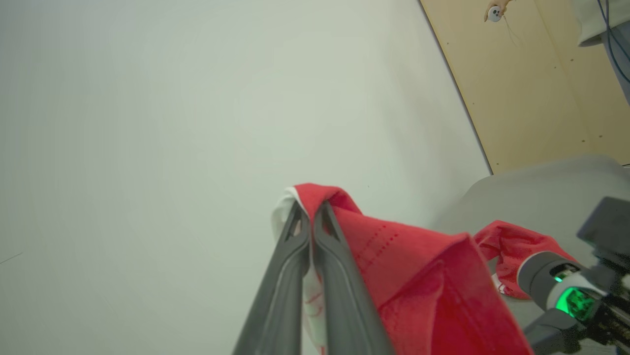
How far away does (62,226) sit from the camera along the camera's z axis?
457 millimetres

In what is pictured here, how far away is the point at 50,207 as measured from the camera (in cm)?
45.2

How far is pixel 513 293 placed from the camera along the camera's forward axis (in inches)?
17.67

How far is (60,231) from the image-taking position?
456 millimetres

